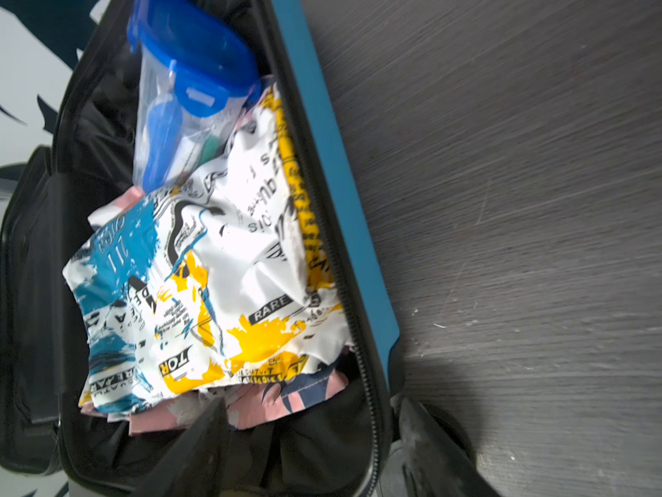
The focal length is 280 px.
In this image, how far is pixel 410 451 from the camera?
0.279ft

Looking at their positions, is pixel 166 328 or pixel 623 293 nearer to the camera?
pixel 623 293

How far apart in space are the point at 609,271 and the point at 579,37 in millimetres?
119

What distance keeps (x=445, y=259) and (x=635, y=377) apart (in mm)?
103

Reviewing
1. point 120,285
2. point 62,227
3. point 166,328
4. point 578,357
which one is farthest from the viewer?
point 62,227

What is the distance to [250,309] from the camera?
0.522ft

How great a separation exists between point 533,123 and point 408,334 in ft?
0.48

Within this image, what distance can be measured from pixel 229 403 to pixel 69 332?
20.2 cm

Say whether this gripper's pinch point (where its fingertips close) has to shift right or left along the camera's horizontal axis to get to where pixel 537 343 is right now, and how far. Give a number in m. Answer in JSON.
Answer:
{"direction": "right", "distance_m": 0.125}

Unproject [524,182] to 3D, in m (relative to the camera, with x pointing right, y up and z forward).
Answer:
(0.114, 0.037, 0.170)

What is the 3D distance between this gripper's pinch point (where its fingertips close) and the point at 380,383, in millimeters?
37

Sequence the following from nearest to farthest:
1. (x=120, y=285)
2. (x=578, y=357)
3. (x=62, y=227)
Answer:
(x=578, y=357), (x=120, y=285), (x=62, y=227)

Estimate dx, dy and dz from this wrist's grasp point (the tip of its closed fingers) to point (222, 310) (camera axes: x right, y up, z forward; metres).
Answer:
(-0.060, 0.016, 0.070)

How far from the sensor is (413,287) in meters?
0.20

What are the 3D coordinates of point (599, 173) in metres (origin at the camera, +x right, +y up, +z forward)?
(0.141, 0.037, 0.154)

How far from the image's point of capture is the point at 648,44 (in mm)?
146

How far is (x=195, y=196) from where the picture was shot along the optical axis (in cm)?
18.5

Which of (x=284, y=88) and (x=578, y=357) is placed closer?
(x=284, y=88)

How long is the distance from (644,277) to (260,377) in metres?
0.21

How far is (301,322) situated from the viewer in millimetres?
152

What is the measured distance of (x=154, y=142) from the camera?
0.681 ft

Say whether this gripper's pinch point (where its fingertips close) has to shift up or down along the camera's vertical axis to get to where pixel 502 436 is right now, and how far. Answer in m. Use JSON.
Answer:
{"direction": "down", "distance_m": 0.058}

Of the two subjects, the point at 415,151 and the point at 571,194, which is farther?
the point at 415,151

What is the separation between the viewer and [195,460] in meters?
0.07

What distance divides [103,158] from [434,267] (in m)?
0.40

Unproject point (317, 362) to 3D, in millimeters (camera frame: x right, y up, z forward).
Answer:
(-8, -62, 163)

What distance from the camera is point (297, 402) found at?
0.18m
